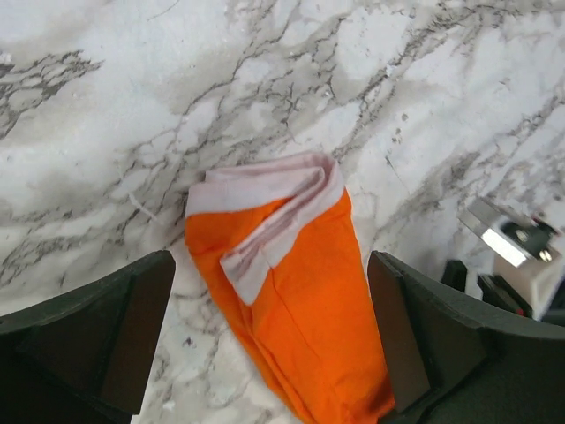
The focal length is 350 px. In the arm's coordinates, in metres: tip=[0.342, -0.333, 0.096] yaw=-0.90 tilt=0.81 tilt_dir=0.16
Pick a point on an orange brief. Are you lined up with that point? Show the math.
Orange brief: pixel (271, 242)
Going straight down, the gripper lands at: (226, 231)
Error right in the image ≈ 0.029 m
Error up in the image ≈ -0.010 m
Image right, in the arm's axes = (cos(yaw), sin(yaw)) = (cos(-0.90), sin(-0.90)) = (0.622, -0.783)
Image up, in the arm's axes = (-sin(yaw), cos(yaw)) = (0.783, 0.622)
Move = error right × image right + error up × image up = 0.029 × (0.622, -0.783) + (-0.010) × (0.783, 0.622) = (0.010, -0.029) m
New position = tip + move = (0.342, -0.333) + (0.010, -0.029) = (0.352, -0.362) m
Length of the move = √(0.010² + (-0.029)²) = 0.031 m
Lined up (within 0.02 m)? 0.031 ≥ 0.02, so no
